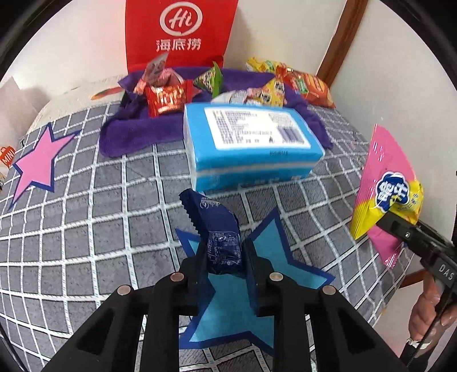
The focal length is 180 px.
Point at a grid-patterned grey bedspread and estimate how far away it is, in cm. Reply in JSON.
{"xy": [107, 235], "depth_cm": 14.2}
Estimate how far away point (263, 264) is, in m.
0.090
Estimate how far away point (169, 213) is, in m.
0.168
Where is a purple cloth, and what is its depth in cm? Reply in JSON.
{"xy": [130, 131], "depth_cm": 18.2}
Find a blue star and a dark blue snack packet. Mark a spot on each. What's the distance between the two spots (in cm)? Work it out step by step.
Blue star: at (227, 318), depth ≈ 12.6 cm
Dark blue snack packet: at (216, 225), depth ≈ 10.0 cm
Offset in the image plane ≈ 8.7 cm
Depth offset = 12.6 - 10.0 = 2.6 cm
Total distance = sqrt(offset in the image plane^2 + depth offset^2) = sqrt(8.7^2 + 2.6^2) = 9.1 cm
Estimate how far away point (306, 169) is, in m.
0.207
